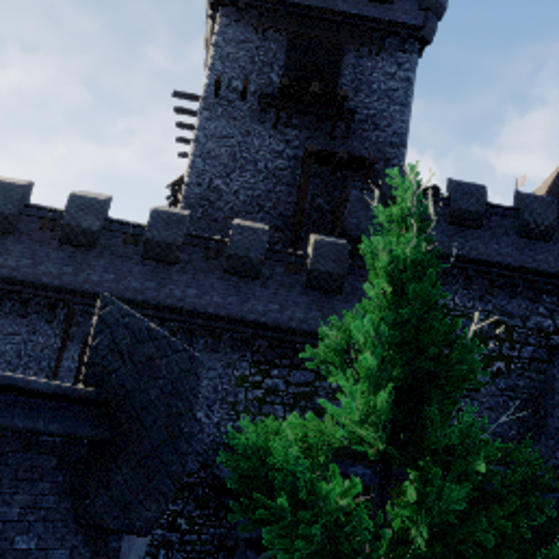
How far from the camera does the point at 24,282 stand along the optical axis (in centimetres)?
2425

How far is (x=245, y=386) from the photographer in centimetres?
2500

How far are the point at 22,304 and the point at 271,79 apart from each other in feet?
51.0

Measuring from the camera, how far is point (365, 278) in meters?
25.7

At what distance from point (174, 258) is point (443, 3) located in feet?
63.6

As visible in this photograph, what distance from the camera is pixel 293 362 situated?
82.6ft

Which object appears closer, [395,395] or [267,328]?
[395,395]

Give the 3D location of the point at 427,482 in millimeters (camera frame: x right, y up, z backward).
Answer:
(1354, -1851, -6636)

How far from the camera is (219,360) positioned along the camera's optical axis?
25.0 meters

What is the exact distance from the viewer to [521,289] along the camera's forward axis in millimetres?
29823

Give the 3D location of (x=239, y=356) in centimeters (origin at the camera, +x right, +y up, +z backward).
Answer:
(-150, -270, -2516)

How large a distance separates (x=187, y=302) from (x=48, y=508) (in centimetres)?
1825

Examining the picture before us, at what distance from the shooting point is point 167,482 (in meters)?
7.01

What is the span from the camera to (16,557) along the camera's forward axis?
638 cm

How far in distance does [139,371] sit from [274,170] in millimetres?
25014

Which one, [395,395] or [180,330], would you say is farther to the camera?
[180,330]

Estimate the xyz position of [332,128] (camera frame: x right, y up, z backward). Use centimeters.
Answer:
(238, 700, -3169)

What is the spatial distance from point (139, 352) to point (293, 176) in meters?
25.0

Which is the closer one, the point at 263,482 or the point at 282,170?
the point at 263,482

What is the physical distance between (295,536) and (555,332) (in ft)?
85.0

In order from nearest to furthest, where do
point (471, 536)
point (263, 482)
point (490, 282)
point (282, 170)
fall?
1. point (471, 536)
2. point (263, 482)
3. point (490, 282)
4. point (282, 170)

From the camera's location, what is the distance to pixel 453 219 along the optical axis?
29.2 meters

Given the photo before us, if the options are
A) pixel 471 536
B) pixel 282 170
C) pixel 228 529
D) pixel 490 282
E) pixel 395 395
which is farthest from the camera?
pixel 282 170
